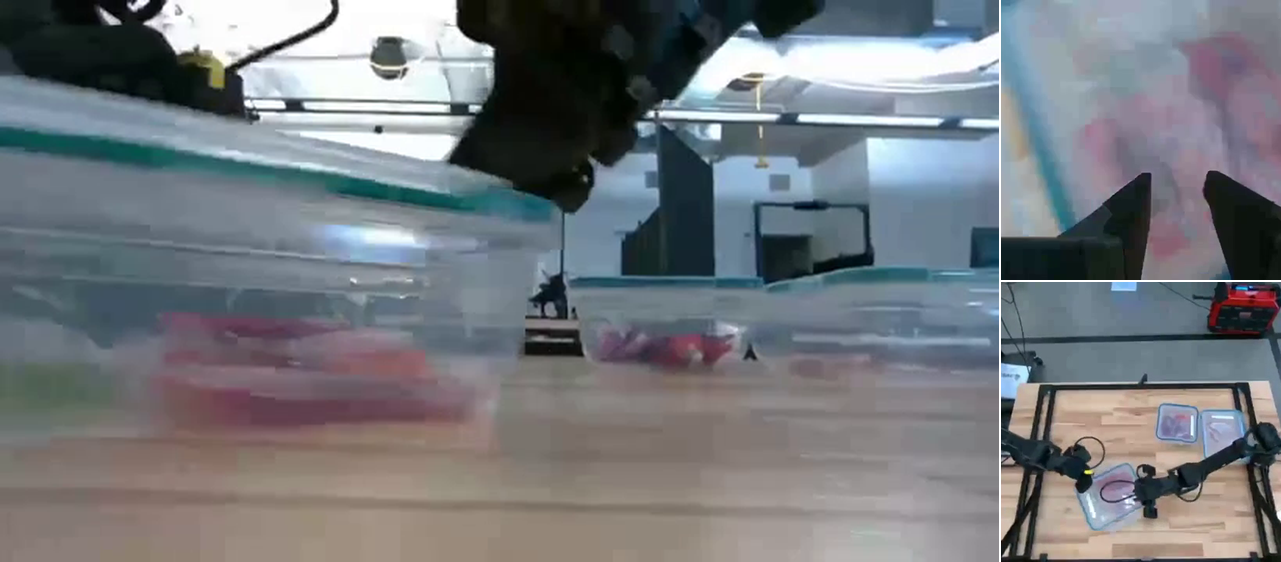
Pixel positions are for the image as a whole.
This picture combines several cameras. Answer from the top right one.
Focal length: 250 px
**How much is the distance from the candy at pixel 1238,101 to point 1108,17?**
around 159 millimeters

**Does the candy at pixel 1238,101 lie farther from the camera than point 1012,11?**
no

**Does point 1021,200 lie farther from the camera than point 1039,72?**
no

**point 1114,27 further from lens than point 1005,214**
yes

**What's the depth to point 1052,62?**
around 247 millimeters

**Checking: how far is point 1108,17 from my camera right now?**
around 262 millimeters

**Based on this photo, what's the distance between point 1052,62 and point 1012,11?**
around 96 millimeters

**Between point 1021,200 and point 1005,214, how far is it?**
around 14 millimeters

